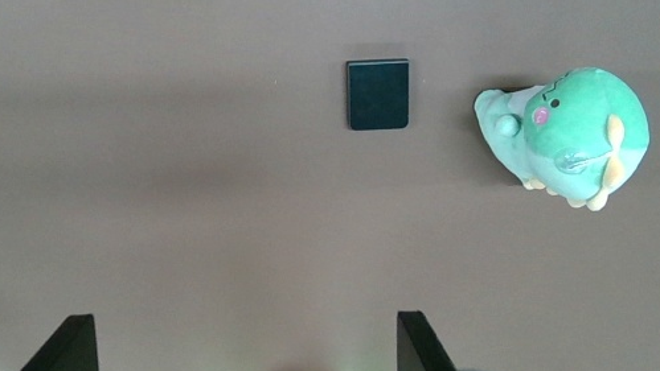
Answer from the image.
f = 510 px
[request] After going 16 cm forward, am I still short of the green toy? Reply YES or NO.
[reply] YES.
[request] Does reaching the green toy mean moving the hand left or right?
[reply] Right.
